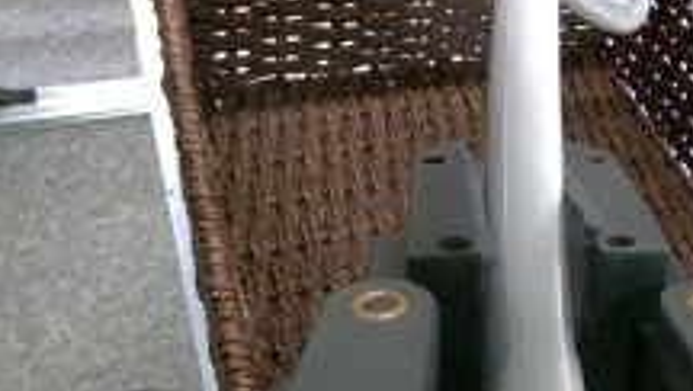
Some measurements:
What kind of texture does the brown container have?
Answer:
A woven, wicker-like texture
Which is further into the scene, the basket at (319, 184) or pixel (24, 216)?
Answer:
Pixel (24, 216).
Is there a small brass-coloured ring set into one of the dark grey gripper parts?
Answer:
Yes, there is.
How much farther off is pixel (75, 350) than pixel (261, 59)?
Answer:
64.7 centimetres.
pixel (239, 354) further than 7 centimetres from cam
Return a boolean.
Answer:
True
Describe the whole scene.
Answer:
A dark grey gripper with a pale, shiny piece in the middle is positioned over a brown woven basket. The basket looks empty where its inside can be seen. To the left are a white edge and a speckled grey surface.
